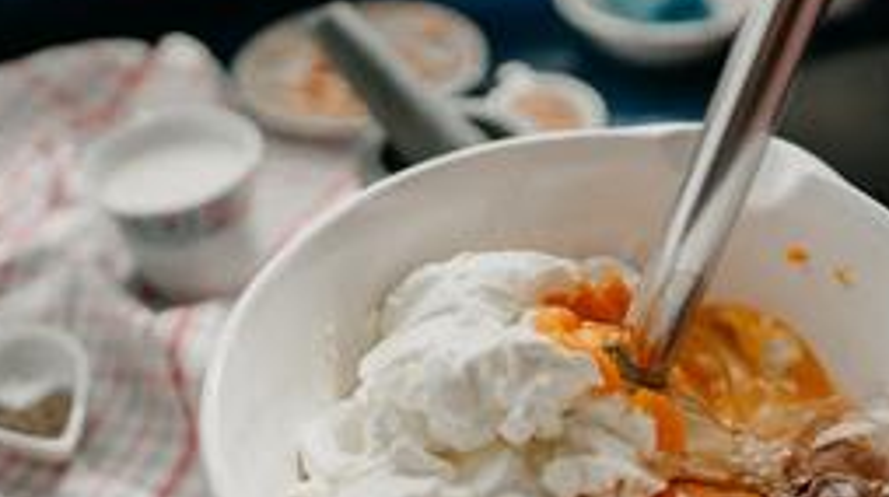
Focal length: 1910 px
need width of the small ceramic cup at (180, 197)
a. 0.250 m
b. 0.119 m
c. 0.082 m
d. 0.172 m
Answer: c
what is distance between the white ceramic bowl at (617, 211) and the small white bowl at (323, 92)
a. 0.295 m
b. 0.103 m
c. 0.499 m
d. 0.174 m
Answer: a
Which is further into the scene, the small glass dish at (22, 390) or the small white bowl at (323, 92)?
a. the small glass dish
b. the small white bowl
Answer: b
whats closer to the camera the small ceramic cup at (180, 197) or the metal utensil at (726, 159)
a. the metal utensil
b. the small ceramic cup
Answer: a
